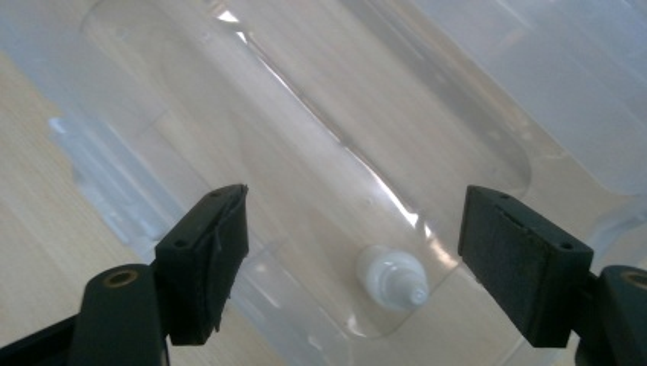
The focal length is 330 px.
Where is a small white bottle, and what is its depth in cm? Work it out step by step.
Position in the image: (391, 276)
Opposite edges: (365, 249), (420, 304)
Size in pixels = sqrt((420 - 365)^2 + (304 - 249)^2) = 78 px
Real size ≈ 5.1 cm
Depth = focal length * real size / size in pixels = 330 * 5.1 / 78 = 21.6 cm
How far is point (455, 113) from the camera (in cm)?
23.3
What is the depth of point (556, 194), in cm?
22.8
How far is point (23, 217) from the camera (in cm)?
22.0
